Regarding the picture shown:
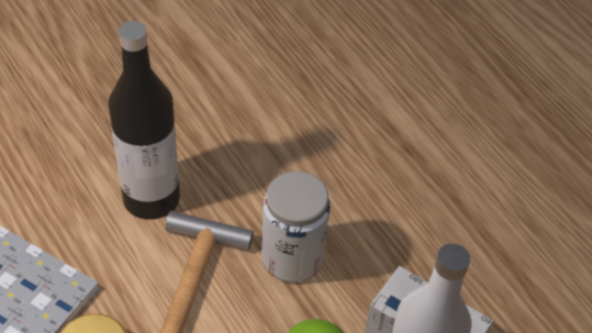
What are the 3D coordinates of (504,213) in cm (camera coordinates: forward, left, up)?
(131.6, -27.8, -6.2)

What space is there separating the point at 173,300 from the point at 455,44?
0.619m

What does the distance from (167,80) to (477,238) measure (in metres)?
0.501

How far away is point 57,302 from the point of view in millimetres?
1180

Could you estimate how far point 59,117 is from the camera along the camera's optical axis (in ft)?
4.539

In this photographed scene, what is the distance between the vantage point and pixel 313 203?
1142 millimetres

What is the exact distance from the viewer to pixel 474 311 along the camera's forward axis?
1135 millimetres

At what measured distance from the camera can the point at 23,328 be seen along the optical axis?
115.6cm

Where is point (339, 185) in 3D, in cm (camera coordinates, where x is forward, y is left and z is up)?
(133.2, -5.8, -2.6)

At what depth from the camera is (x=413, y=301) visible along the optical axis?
97.3 centimetres

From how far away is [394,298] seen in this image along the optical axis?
1.141 meters

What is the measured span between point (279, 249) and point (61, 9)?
0.593 metres

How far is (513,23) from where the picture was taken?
5.082 ft

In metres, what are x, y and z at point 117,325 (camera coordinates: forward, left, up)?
(1.143, 0.209, -0.185)

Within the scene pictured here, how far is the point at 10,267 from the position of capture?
1.208 metres
